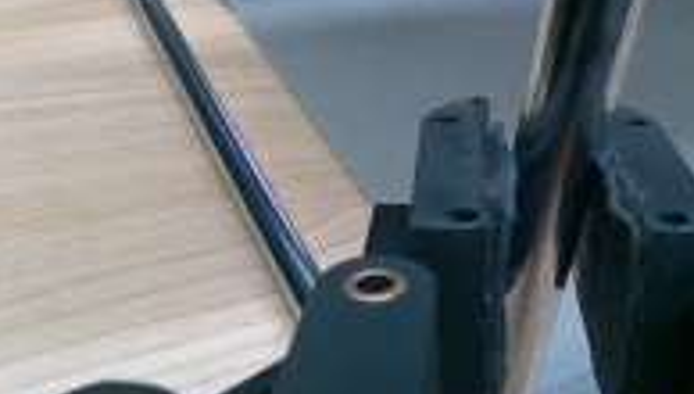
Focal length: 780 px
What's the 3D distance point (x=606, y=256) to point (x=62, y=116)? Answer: around 20.4 cm
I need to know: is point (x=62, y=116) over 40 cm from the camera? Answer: no
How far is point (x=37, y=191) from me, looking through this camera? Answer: around 22.1 cm
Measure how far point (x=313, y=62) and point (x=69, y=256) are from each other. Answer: around 11.1 cm
